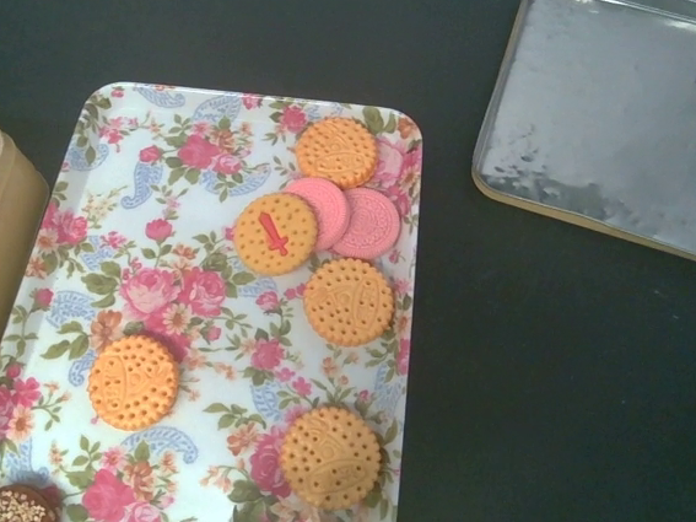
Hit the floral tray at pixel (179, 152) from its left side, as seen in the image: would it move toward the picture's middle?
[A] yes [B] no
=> A
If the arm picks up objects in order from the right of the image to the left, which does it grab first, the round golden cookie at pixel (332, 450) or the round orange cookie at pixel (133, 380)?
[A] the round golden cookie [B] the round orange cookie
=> A
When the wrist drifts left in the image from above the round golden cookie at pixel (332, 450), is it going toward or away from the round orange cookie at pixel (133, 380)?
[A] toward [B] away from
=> A
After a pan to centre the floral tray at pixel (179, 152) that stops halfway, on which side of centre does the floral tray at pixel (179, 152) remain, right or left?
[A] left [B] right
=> A
